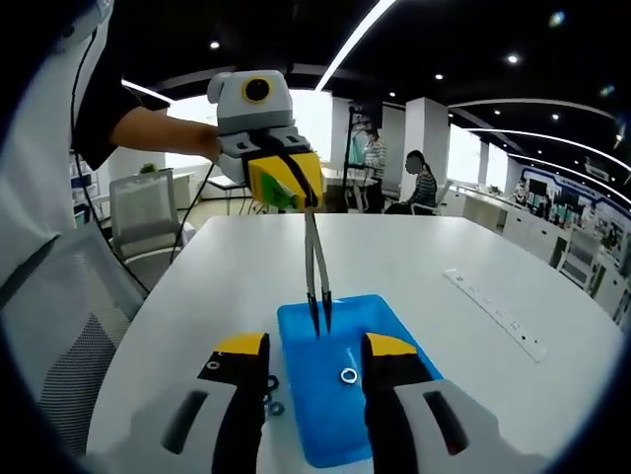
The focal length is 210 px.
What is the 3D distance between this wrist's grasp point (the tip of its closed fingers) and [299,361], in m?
0.105

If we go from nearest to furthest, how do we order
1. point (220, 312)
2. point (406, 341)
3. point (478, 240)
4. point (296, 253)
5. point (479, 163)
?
point (406, 341) < point (220, 312) < point (296, 253) < point (478, 240) < point (479, 163)

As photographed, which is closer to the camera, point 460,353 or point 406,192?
point 460,353

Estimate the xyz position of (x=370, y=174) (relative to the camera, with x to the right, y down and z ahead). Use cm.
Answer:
(60.9, -76.5, 224.5)

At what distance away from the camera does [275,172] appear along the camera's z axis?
11.5 cm

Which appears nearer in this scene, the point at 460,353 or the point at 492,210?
the point at 460,353

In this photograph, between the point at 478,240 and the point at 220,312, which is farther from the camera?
the point at 478,240

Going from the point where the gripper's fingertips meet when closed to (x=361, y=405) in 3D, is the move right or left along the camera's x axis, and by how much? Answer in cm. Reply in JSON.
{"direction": "right", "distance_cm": 3.8}

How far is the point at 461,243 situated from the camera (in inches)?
21.98

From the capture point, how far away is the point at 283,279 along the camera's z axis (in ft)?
1.161

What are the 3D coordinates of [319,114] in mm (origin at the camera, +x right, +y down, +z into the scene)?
(62, -2671, 3801)

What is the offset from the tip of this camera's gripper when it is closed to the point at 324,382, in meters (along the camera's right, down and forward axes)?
(0.004, 0.081, 0.049)

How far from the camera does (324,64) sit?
2637 mm

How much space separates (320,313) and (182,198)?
4032 millimetres

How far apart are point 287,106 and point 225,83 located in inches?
2.69

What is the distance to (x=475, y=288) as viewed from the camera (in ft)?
1.069

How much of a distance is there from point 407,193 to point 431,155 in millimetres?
944

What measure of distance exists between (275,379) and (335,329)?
0.312ft

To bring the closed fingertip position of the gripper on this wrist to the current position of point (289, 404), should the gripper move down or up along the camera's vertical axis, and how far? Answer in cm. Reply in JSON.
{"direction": "down", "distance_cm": 9.1}

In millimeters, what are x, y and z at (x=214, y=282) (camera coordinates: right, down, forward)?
(-178, 72, 325)

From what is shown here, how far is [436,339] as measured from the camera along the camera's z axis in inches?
8.84

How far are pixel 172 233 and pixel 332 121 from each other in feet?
13.103

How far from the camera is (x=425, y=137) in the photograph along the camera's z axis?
3271mm

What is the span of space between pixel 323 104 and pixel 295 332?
4.636 metres

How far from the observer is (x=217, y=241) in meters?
0.486

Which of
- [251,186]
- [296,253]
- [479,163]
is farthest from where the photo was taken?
[479,163]

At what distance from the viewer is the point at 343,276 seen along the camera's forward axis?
14.59 inches
